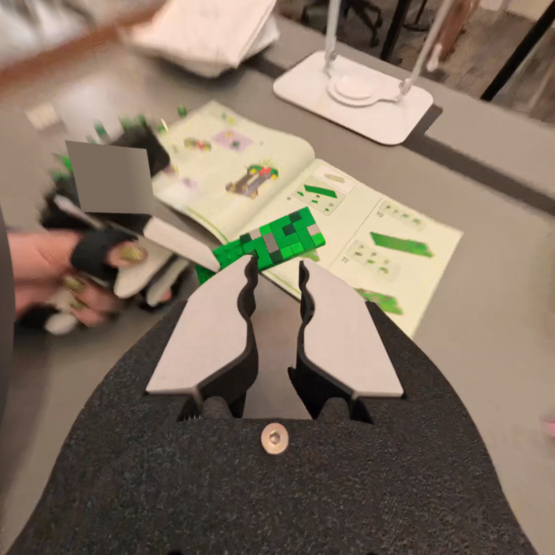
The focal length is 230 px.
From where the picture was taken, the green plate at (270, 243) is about 6.7 inches away.
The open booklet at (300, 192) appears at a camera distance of 11.2 inches.
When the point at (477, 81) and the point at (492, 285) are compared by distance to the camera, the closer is the point at (492, 285).
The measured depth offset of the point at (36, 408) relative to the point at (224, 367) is 4.6 inches.
